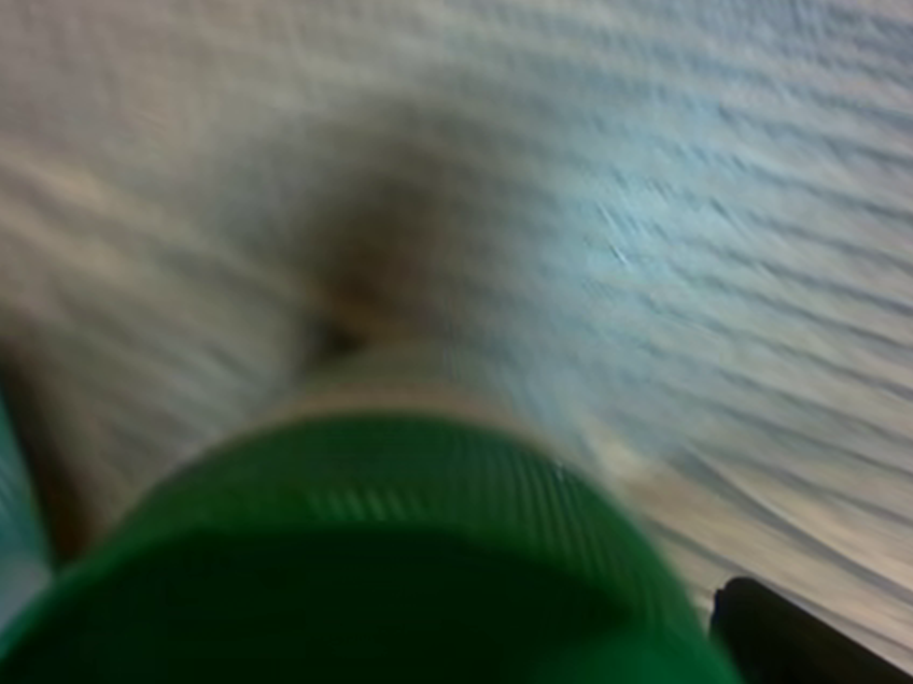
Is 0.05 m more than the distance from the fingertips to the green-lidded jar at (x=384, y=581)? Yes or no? yes
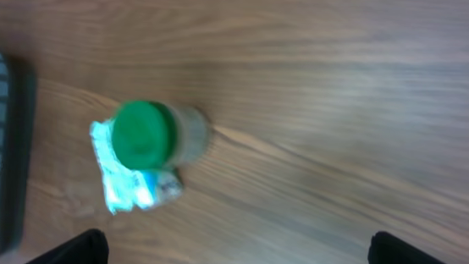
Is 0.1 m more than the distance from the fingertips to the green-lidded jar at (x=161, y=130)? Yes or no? no
